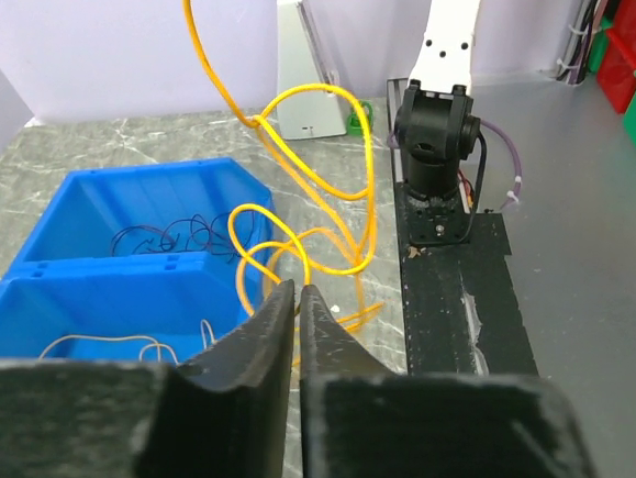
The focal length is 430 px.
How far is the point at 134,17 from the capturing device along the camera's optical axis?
70.4 centimetres

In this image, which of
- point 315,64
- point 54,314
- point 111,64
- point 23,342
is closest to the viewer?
point 23,342

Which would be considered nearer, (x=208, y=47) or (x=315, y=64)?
(x=315, y=64)

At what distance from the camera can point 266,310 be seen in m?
0.114

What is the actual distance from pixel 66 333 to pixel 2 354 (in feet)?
0.267

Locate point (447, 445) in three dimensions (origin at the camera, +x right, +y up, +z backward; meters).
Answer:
(0.009, -0.015, -0.031)

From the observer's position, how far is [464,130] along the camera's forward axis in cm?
45.1

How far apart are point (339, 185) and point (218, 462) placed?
56.7 centimetres

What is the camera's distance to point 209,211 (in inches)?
21.24

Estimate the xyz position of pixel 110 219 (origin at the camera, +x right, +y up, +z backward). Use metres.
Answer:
(-0.269, 0.026, -0.552)

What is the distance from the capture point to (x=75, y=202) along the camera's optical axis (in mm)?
502

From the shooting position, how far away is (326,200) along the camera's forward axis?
58.8 centimetres

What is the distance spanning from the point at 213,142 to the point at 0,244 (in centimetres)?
34.7

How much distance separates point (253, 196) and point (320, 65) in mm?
235

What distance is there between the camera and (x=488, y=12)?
26.60 inches

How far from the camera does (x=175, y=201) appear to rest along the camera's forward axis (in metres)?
0.531

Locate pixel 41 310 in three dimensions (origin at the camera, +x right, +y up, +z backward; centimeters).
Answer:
(-28.3, -7.3, -43.3)

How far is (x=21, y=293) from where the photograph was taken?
41.3 centimetres

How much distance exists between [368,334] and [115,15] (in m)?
0.660

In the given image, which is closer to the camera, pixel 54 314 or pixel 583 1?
pixel 54 314

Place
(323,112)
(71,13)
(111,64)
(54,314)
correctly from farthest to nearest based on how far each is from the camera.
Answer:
1. (111,64)
2. (71,13)
3. (323,112)
4. (54,314)

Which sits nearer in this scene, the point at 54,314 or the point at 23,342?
the point at 23,342
